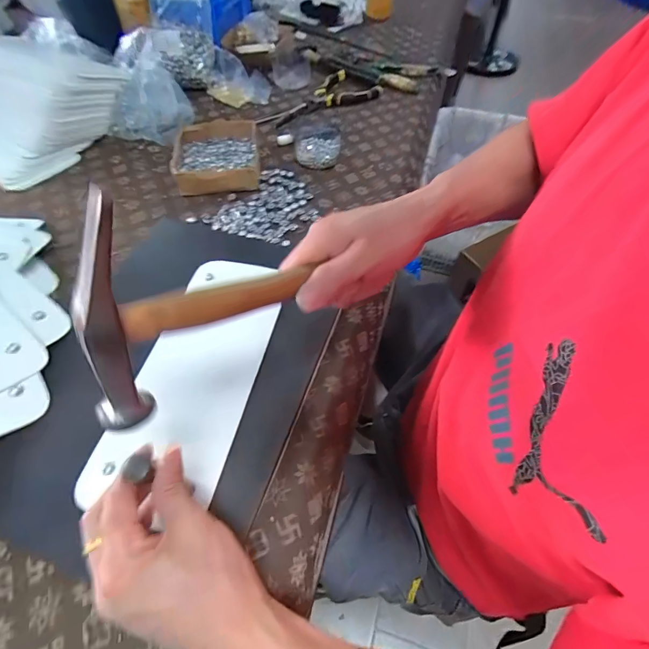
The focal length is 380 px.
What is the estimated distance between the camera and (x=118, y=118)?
2.164 ft

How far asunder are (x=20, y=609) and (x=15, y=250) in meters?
0.386

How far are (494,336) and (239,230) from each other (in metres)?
0.381

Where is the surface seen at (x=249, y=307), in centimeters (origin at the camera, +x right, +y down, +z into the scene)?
(-5.2, -1.2, 26.0)

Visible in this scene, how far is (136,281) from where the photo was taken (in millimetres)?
502

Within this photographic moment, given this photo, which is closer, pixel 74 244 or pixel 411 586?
pixel 411 586

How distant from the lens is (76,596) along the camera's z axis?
0.299 metres

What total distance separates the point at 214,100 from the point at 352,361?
24.81 inches

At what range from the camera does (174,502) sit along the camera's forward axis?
0.259 metres

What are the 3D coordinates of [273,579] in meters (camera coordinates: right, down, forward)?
(-0.041, 0.204, 0.304)

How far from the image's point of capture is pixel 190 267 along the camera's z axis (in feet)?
1.698

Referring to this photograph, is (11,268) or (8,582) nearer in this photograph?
(8,582)

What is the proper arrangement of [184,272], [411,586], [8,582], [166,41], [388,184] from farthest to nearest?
[166,41] > [388,184] > [184,272] > [411,586] > [8,582]

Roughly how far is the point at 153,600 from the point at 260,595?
6.4 cm

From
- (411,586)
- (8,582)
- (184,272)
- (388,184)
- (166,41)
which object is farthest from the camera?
(166,41)

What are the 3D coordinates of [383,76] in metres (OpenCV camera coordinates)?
(0.121, -0.504, 0.775)

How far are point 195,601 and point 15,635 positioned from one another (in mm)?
181

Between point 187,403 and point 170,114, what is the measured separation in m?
0.565

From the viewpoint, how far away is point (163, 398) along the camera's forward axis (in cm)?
37.0

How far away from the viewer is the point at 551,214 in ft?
0.806

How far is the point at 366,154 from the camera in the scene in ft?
2.128

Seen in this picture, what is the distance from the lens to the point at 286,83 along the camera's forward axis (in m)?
0.781

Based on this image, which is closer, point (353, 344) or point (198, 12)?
point (353, 344)
